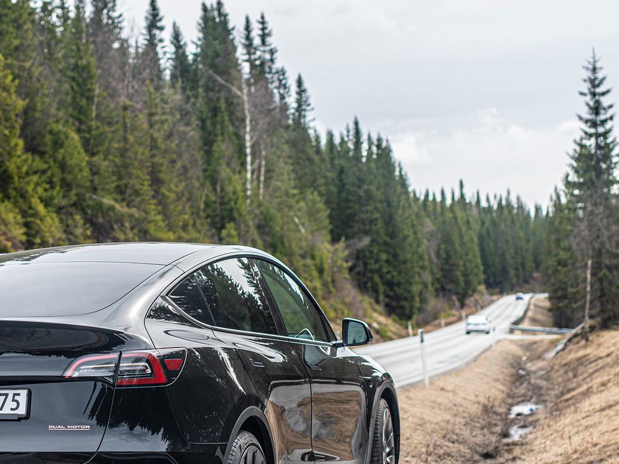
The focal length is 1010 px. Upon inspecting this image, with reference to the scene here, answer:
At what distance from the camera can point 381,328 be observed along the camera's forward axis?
78.3 metres

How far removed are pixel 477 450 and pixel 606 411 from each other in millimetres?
4061

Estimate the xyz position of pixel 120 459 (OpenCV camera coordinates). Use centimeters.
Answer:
(-81, 98, 425)

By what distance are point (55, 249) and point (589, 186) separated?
6371 centimetres

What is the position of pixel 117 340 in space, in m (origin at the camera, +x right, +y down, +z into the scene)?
(-0.86, 0.48, 4.42)

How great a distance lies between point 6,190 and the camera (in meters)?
35.4

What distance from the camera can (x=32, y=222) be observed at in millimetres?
35285

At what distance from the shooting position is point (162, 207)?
5312 centimetres

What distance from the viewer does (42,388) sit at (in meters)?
4.31

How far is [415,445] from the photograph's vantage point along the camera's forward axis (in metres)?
14.6

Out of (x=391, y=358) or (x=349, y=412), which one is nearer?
(x=349, y=412)

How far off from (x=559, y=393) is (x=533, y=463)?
1817cm

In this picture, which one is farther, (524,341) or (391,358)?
(524,341)

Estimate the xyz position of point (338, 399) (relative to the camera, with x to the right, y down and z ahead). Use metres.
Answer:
(0.19, 1.08, 6.48)

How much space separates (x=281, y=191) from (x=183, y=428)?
7012cm

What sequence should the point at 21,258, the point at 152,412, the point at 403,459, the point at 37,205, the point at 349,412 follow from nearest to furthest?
the point at 152,412 < the point at 21,258 < the point at 349,412 < the point at 403,459 < the point at 37,205

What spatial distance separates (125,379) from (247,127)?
2495 inches

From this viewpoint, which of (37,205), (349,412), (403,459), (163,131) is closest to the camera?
(349,412)

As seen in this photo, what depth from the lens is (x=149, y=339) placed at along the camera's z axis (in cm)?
451

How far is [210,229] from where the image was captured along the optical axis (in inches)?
2376

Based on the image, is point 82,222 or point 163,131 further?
point 163,131

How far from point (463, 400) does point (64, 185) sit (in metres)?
22.5

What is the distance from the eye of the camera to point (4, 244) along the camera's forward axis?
31439mm
